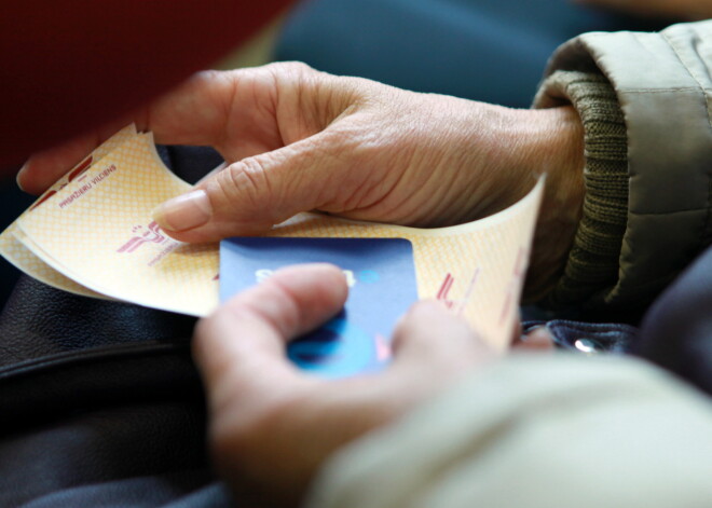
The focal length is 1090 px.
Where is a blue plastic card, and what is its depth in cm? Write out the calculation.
Position in the image: (363, 306)
Edges: (220, 248), (397, 319)
Apparent size = sqrt((397 - 220)**2 + (319 - 248)**2) = 191 px
Physical size ~ 5.4 cm
Distance from the camera = focal length * physical size / apparent size = 1090 * 5.4 / 191 = 30.8 cm
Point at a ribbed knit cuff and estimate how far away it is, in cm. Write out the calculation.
Position in the image: (598, 183)
Edges: (593, 73), (593, 304)
Apparent size = 304 - 73 = 231 px
Physical size ~ 7.4 cm
Distance from the camera = focal length * physical size / apparent size = 1090 * 7.4 / 231 = 34.9 cm
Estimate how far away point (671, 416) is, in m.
0.210
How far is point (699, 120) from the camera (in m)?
0.330
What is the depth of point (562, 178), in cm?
36.8
